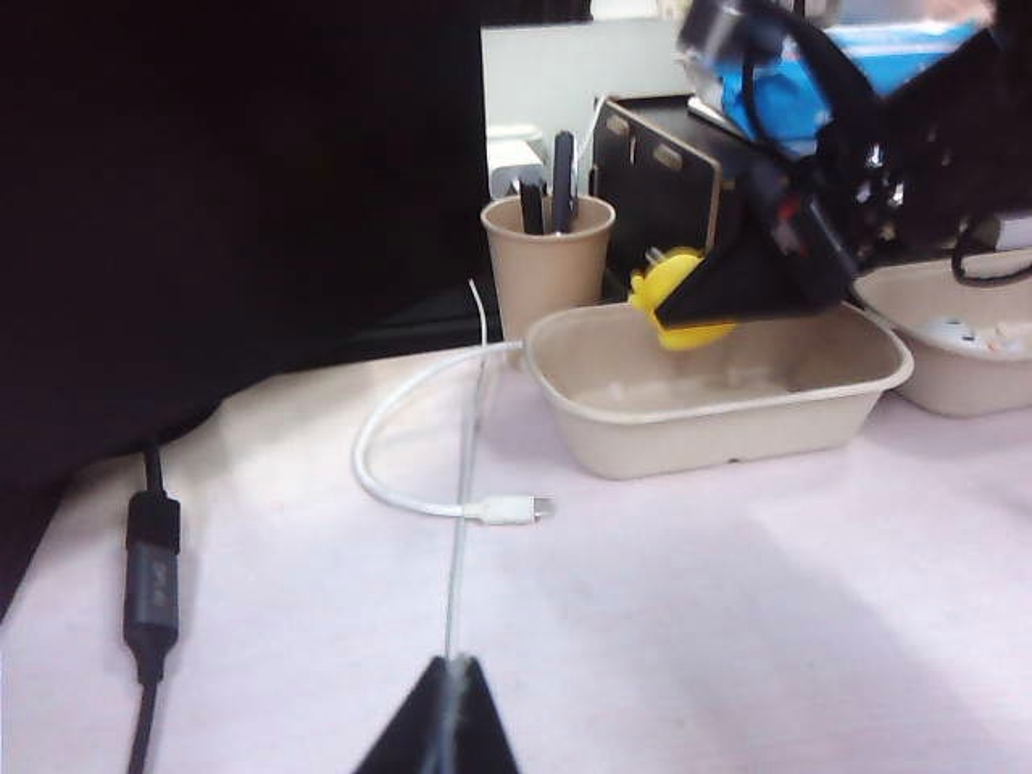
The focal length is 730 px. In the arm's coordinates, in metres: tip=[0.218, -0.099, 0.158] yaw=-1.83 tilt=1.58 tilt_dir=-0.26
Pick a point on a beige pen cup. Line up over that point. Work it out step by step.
Beige pen cup: at (549, 260)
Where the gripper would land: below the image
Error right in the image ≈ 0.016 m
Error up in the image ≈ 0.310 m
Image right, in the arm's axes = (cos(yaw), sin(yaw)) = (cos(-1.83), sin(-1.83)) = (-0.256, -0.967)
Image up, in the arm's axes = (-sin(yaw), cos(yaw)) = (0.967, -0.256)
Move = error right × image right + error up × image up = 0.016 × (-0.256, -0.967) + 0.310 × (0.967, -0.256) = (0.296, -0.095) m
Goal = tip + move = (0.218, -0.099) + (0.296, -0.095) = (0.514, -0.194) m
Length of the move = √(0.296² + (-0.095)²) = 0.311 m
Lined up already (within 0.02 m)? 0.311 ≥ 0.02, so no
